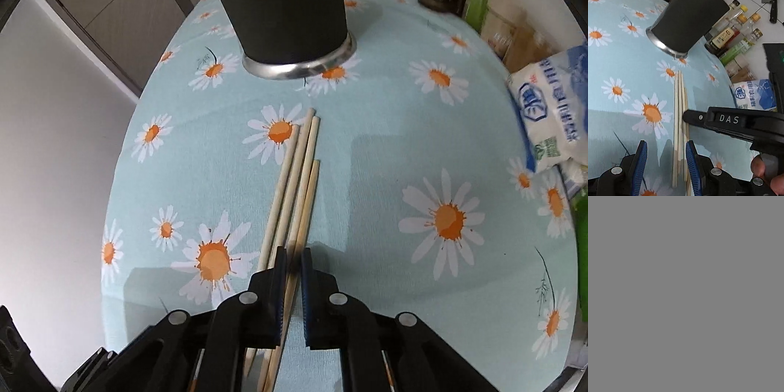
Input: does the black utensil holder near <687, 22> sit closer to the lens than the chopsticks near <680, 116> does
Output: no
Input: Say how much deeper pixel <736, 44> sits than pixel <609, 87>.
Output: Around 328 millimeters deeper.
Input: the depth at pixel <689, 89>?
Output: Approximately 266 millimeters.
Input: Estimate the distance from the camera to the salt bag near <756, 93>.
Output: Its depth is about 393 millimeters.
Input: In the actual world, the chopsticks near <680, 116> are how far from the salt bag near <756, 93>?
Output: Roughly 295 millimeters in a straight line.
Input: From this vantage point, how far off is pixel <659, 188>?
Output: 123 millimeters from the camera.
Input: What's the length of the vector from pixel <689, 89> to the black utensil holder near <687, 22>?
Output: roughly 133 millimeters
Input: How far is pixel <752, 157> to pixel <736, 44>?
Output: ~384 millimeters
